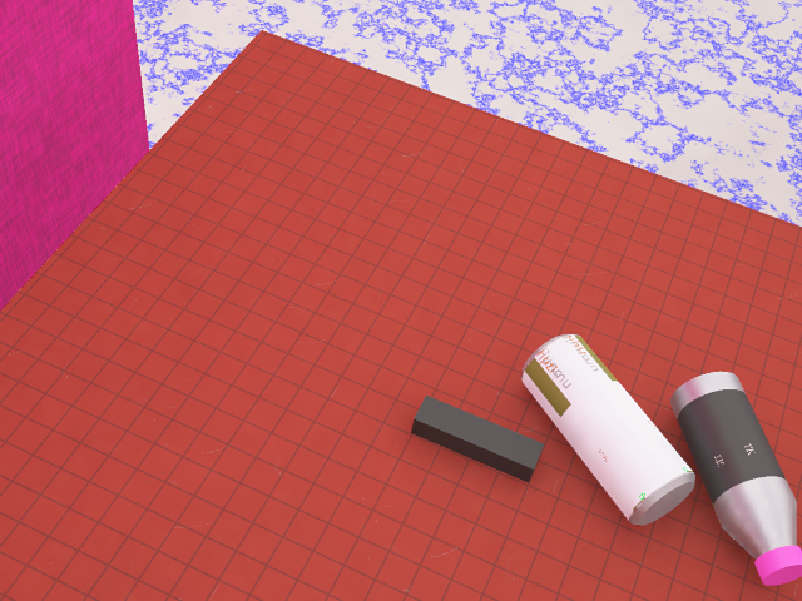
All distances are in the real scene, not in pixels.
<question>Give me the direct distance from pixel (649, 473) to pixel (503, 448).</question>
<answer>9.9 centimeters</answer>
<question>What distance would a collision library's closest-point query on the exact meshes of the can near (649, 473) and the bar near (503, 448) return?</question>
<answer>1.6 centimeters</answer>
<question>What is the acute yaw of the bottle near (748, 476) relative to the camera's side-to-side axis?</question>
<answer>79°</answer>
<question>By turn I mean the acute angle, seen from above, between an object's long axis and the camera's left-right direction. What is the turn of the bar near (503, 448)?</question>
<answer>23°</answer>
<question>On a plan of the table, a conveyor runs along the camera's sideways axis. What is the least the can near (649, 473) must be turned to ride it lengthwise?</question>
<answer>59°</answer>
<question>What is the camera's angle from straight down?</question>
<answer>40°</answer>
